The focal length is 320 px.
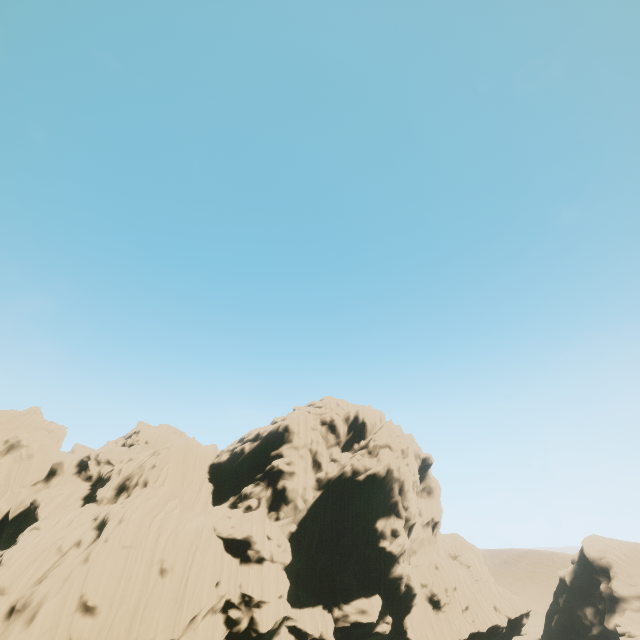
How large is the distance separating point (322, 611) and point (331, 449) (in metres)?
20.6

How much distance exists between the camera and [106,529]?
32656 millimetres

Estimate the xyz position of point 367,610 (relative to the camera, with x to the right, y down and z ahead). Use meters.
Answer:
(6.68, 40.85, 45.00)

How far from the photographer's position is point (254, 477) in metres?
46.2

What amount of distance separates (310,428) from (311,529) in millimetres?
14033

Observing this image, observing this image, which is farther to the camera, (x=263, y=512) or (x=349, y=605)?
(x=349, y=605)

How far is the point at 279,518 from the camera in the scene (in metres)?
43.8

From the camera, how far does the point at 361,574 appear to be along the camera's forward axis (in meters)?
48.9

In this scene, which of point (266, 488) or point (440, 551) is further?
point (440, 551)

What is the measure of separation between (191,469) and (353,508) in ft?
82.8

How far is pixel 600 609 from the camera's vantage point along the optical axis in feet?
247

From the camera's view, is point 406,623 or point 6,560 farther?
point 406,623

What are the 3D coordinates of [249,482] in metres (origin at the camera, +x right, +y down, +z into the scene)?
(-10.18, 23.47, 46.22)

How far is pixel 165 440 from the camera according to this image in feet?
199

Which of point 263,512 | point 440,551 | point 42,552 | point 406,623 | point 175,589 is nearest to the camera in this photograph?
point 175,589

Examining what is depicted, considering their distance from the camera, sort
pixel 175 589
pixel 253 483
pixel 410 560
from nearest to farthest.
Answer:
pixel 175 589 < pixel 253 483 < pixel 410 560

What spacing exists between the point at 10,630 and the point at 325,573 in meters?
37.0

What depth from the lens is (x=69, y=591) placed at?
88.5ft

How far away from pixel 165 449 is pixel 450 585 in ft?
168

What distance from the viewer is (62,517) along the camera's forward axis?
3766 cm

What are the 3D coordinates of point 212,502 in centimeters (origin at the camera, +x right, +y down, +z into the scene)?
(-1511, 2565, 4497)

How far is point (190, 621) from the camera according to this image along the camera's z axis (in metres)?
29.3

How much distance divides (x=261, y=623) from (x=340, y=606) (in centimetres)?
1699
